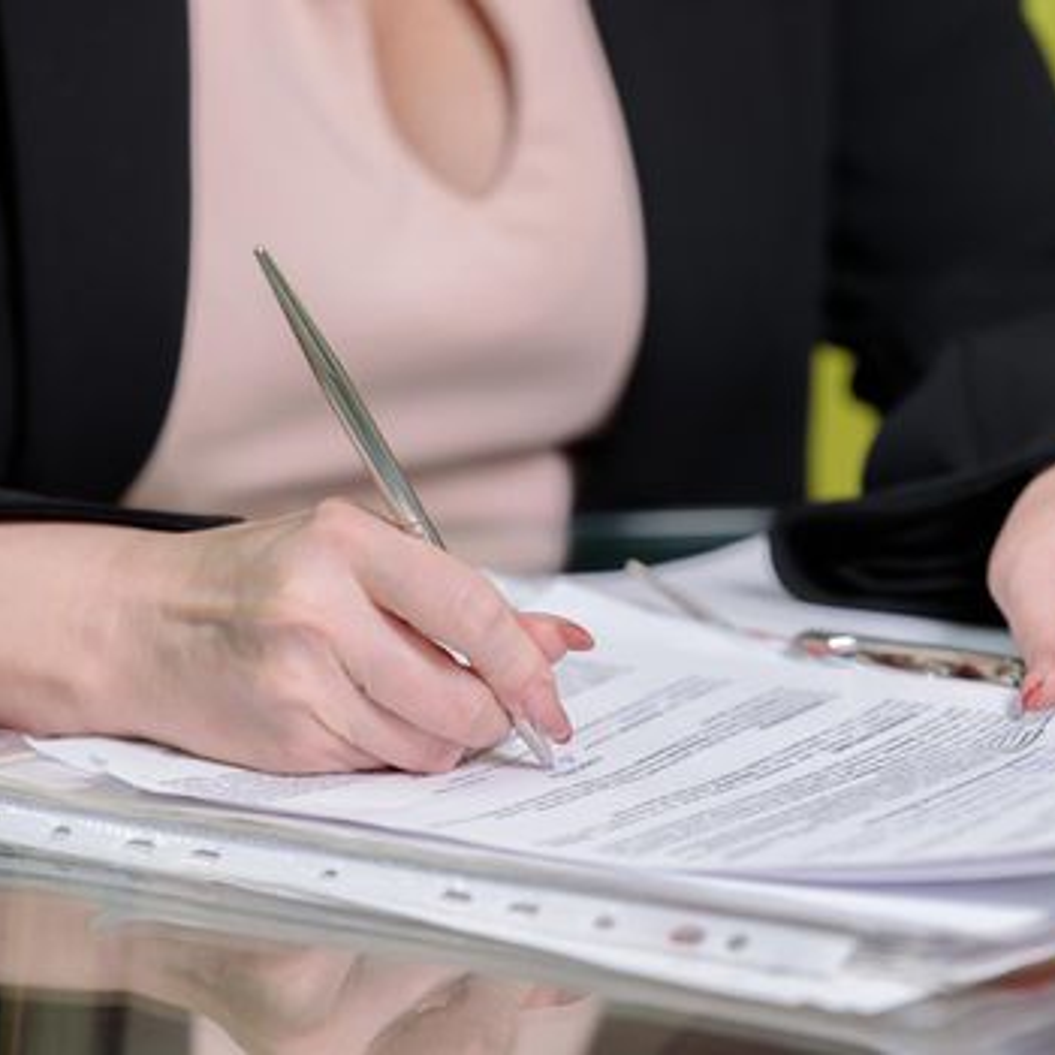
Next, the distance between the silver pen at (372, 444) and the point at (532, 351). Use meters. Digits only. 0.305
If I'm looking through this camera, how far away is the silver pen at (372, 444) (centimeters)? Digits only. 89.1
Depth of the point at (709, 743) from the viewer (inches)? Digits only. 34.4
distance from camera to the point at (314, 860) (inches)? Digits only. 31.9
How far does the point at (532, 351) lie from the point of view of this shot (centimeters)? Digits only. 119.3
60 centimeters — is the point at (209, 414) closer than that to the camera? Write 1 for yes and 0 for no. 0
